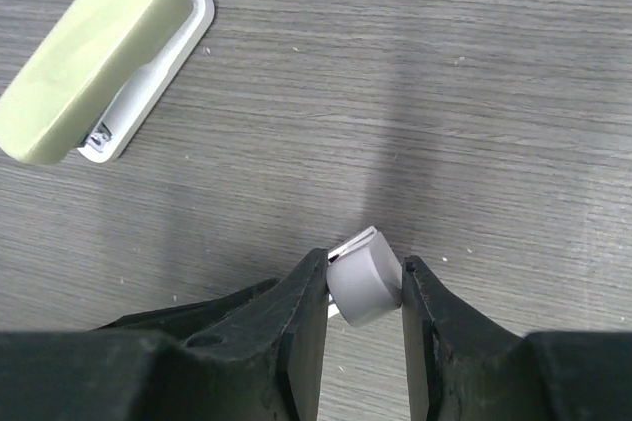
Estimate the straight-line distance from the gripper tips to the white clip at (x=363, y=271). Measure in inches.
0.6 in
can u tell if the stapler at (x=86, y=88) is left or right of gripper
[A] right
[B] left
[B] left
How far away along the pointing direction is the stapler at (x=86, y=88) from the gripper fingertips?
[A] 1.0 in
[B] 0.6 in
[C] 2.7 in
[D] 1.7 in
[C] 2.7 in
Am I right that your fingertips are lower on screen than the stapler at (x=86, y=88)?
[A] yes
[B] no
[A] yes
